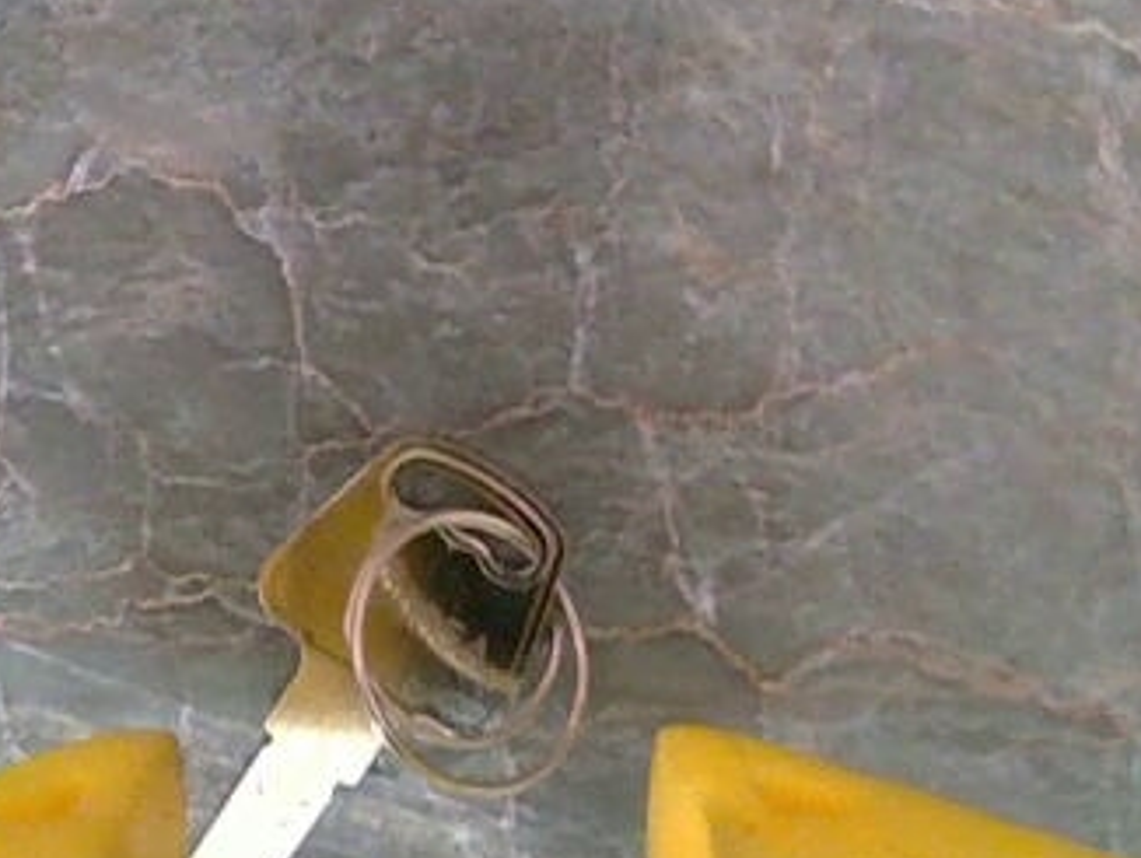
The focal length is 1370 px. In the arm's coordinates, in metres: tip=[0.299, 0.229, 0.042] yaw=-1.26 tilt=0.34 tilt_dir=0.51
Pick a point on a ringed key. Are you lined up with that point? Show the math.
Ringed key: at (418, 597)
Spot straight below the gripper: (437, 652)
Gap right in the image ~ -0.002 m
Gap up in the image ~ 0.005 m
Image right, in the arm's axes = (cos(yaw), sin(yaw)) = (cos(-1.26), sin(-1.26)) = (0.306, -0.952)
Image up, in the arm's axes = (-sin(yaw), cos(yaw)) = (0.952, 0.306)
Move = gap right * image right + gap up * image up = -0.002 * (0.306, -0.952) + 0.005 * (0.952, 0.306) = (0.004, 0.003) m
Target = tip + move = (0.299, 0.229) + (0.004, 0.003) = (0.303, 0.232) m
Length of the move = sqrt(0.004**2 + 0.003**2) = 0.005 m
Lined up (within 0.02 m)? 0.005 < 0.02, so yes
